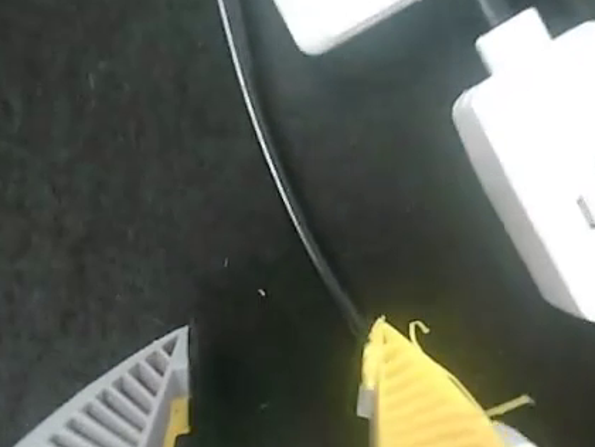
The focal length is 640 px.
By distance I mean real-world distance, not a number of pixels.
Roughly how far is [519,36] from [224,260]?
0.066 m

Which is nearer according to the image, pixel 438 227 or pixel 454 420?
pixel 454 420

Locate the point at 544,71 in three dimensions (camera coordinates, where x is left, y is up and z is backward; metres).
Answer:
(-0.042, 0.026, -0.115)

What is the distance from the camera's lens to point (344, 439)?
0.131m

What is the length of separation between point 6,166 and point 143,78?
30 millimetres

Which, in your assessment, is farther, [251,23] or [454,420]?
[251,23]

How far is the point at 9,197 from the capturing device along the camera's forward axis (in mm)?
118

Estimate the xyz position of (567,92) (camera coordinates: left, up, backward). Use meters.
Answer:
(-0.046, 0.022, -0.115)

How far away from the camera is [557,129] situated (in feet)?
0.379

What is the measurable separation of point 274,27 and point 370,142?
0.029 meters

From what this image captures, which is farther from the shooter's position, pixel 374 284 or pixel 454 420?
pixel 374 284

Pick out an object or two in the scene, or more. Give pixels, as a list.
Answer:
- black cable (278, 182)

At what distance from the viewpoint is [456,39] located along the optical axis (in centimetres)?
13.0

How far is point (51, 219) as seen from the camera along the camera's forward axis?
0.120m

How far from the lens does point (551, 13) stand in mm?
127

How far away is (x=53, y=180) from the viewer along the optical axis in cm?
11.9

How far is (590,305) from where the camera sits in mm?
118
